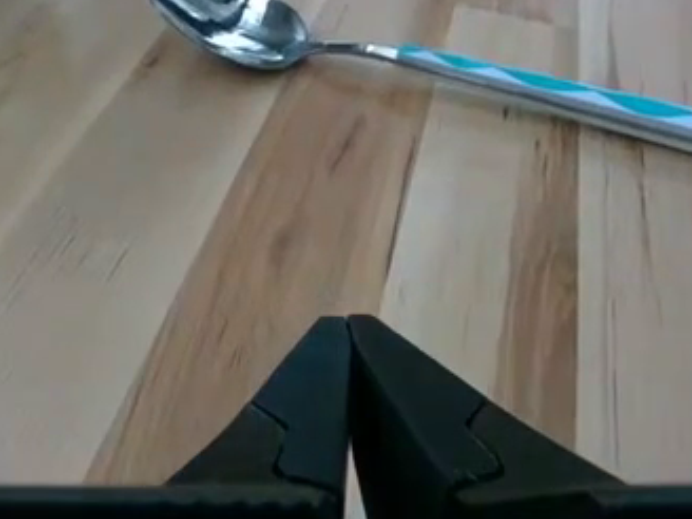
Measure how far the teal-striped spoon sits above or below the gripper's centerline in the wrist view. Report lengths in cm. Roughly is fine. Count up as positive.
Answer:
+5
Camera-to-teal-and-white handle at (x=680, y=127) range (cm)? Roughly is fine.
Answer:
19
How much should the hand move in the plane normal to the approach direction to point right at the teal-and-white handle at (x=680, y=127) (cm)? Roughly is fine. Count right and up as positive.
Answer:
(+10, +2)
